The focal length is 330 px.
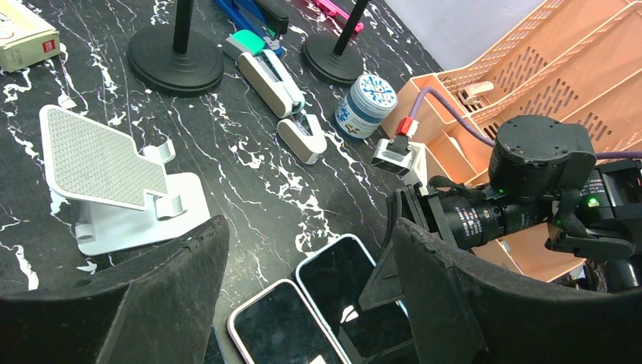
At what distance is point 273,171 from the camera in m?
0.395

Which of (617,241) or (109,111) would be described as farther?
(109,111)

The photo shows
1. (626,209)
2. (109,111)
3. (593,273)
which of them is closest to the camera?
(626,209)

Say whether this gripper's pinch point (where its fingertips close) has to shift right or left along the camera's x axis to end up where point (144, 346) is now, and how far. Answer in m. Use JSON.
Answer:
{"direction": "left", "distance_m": 0.038}

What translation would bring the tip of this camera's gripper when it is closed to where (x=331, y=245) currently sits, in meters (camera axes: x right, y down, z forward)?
(0.021, 0.050, 0.218)

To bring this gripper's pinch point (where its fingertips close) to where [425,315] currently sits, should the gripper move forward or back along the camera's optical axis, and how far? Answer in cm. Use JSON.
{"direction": "back", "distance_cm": 4.2}

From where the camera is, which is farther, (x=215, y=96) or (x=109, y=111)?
(x=215, y=96)

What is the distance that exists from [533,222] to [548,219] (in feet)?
0.056

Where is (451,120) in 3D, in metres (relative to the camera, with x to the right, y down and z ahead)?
(0.189, -0.089, 0.451)

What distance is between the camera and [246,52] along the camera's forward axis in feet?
1.429

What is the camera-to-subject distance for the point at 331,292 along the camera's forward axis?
0.339m

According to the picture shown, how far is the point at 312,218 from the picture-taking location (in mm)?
385

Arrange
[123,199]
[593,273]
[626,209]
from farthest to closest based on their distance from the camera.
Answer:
[593,273] → [626,209] → [123,199]

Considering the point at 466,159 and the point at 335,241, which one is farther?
the point at 466,159

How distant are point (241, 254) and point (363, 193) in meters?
0.184

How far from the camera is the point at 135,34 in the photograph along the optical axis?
0.390 m

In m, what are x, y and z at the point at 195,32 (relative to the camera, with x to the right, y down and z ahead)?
(-0.160, -0.204, 0.435)

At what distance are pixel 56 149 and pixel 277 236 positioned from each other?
0.213m

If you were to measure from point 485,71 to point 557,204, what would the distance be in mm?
438

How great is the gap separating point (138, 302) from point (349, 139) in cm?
42.5

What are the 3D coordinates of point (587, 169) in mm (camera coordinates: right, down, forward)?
(222, -13, 263)

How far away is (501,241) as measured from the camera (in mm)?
463

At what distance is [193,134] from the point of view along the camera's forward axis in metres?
0.373

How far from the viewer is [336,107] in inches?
19.07

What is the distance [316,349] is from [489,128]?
56.0 cm

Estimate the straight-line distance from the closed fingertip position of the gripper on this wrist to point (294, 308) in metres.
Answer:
0.191

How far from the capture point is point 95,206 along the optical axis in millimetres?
282
